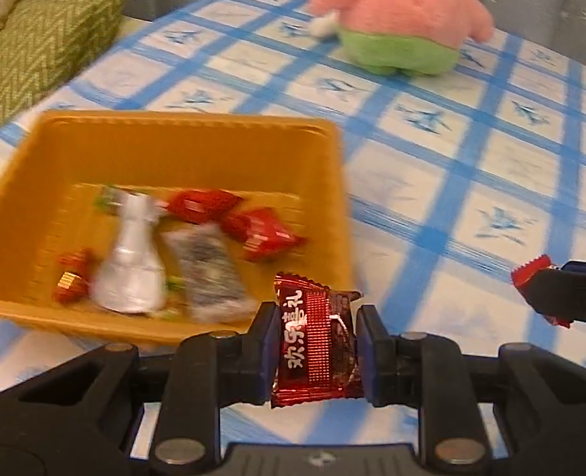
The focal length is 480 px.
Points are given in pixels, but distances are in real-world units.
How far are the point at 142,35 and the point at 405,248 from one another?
19.15 inches

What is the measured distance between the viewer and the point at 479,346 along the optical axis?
0.34 meters

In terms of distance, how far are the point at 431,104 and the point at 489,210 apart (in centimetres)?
17.8

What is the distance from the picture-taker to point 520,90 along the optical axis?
593mm

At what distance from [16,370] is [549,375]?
33.6 centimetres

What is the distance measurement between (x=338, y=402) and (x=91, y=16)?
3.160ft

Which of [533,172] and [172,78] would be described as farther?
[172,78]

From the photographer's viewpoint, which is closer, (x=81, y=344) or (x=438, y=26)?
(x=81, y=344)

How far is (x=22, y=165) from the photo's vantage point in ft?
1.14

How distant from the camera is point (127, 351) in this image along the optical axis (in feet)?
0.31

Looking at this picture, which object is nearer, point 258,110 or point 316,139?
point 316,139

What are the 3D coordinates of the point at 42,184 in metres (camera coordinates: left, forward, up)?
(0.219, 0.375, 0.042)

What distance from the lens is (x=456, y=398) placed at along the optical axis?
0.08m

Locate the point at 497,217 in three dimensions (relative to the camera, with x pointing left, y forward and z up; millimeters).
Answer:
(-195, 428, 17)

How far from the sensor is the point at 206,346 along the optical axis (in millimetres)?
98

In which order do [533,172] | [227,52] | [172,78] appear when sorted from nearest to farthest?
[533,172], [172,78], [227,52]

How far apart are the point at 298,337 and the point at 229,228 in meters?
0.24

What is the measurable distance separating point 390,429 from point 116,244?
235 millimetres

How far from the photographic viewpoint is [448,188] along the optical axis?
451mm

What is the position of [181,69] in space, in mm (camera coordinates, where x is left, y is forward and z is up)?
(143, 566, 210)

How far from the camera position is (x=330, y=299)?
15.7cm

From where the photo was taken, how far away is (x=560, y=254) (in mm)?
398

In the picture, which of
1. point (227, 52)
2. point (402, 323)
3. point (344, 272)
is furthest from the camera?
point (227, 52)
